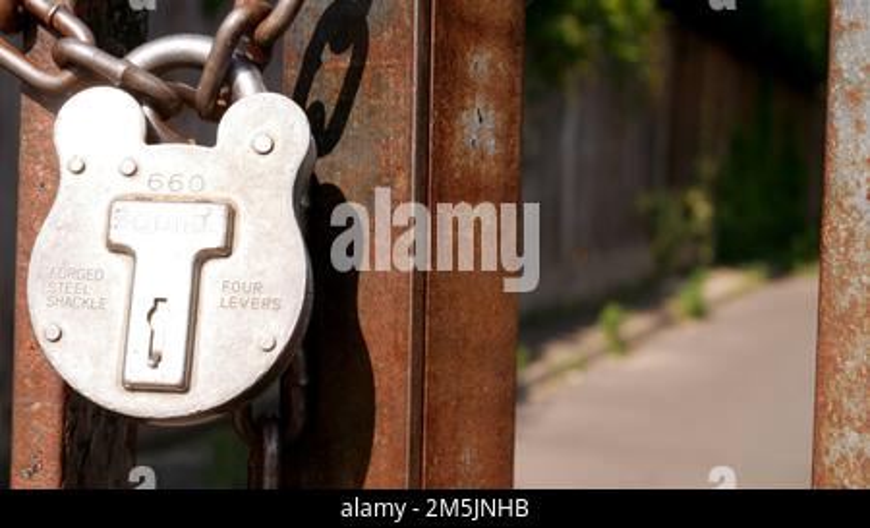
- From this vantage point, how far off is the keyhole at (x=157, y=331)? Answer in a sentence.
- It's 490 mm away.
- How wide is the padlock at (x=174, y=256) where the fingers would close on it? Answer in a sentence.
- I'd say 66 mm.
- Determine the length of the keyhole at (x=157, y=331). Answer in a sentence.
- I'd guess 17 mm.
